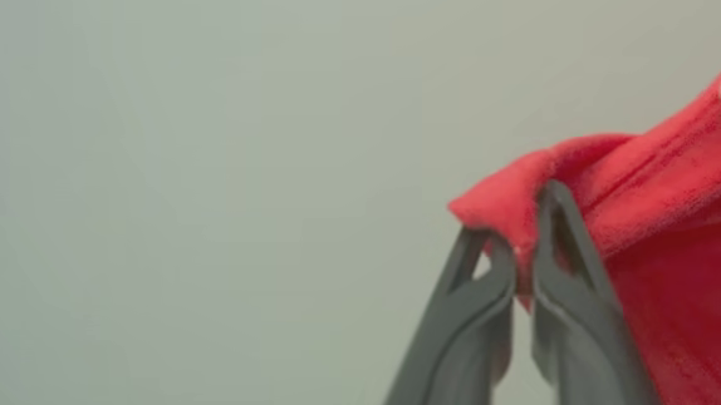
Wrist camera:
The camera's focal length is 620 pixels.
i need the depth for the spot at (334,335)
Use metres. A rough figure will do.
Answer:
About 0.49 m.
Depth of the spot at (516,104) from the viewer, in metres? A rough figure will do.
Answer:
About 0.44 m.
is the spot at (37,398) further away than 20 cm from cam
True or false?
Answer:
True.
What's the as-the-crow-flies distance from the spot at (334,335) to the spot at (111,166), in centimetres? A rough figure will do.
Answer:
About 20 cm.
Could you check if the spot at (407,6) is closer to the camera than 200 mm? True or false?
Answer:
False.
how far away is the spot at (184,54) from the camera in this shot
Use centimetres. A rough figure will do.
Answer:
About 47 cm.
